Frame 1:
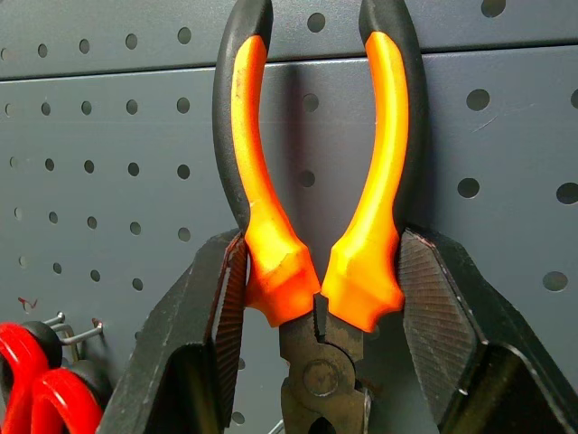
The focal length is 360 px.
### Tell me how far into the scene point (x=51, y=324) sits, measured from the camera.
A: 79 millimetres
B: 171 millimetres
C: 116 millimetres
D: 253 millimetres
B: 171 millimetres

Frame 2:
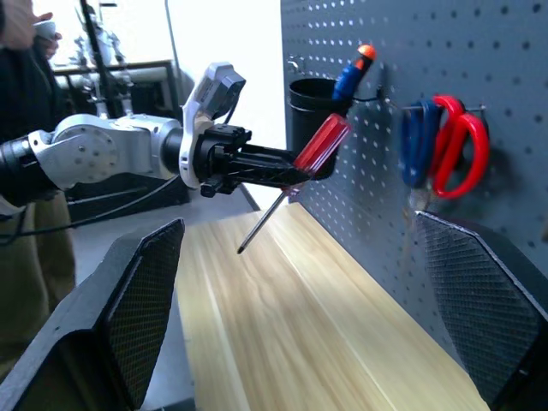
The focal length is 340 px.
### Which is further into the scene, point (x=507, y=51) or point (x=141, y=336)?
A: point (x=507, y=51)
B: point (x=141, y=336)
A: point (x=507, y=51)

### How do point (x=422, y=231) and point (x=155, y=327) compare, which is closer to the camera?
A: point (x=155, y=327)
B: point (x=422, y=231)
A: point (x=155, y=327)

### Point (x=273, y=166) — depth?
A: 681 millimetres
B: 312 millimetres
B: 312 millimetres

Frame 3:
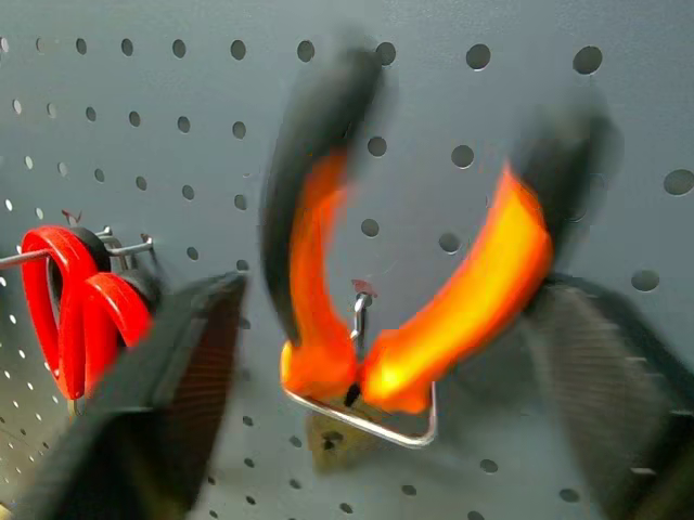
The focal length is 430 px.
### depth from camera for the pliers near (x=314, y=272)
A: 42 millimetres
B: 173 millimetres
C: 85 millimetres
C: 85 millimetres

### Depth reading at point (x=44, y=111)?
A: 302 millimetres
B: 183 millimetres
B: 183 millimetres

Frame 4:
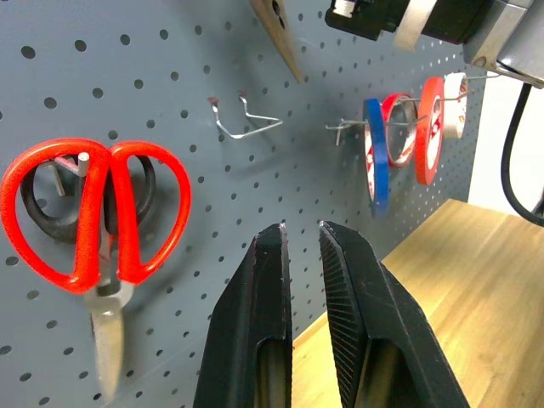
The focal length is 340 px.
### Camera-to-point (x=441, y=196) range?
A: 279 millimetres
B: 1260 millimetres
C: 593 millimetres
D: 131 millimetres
C: 593 millimetres

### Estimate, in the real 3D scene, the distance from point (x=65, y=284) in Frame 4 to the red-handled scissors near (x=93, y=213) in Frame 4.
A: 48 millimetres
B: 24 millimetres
A: 48 millimetres

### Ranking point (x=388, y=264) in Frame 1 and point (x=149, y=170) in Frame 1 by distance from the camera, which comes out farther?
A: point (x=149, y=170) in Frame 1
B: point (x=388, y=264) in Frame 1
A: point (x=149, y=170) in Frame 1

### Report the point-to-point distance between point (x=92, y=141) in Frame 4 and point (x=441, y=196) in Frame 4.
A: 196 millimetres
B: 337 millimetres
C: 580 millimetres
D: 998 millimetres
C: 580 millimetres

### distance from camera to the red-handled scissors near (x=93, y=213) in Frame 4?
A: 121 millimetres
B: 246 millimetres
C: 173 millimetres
C: 173 millimetres

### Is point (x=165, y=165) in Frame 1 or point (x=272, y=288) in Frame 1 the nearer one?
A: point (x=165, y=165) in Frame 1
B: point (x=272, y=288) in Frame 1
B: point (x=272, y=288) in Frame 1

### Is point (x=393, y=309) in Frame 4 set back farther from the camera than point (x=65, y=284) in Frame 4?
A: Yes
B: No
B: No

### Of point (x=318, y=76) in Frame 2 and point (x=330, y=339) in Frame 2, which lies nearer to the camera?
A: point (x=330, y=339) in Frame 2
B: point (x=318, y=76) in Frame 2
A: point (x=330, y=339) in Frame 2

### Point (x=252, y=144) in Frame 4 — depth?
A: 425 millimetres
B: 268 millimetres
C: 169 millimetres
B: 268 millimetres

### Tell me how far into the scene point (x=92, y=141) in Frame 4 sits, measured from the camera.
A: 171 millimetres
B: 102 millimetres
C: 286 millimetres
A: 171 millimetres

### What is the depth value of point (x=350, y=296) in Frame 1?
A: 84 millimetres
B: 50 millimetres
A: 84 millimetres

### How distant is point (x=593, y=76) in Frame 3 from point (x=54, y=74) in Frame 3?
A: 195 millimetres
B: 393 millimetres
A: 195 millimetres

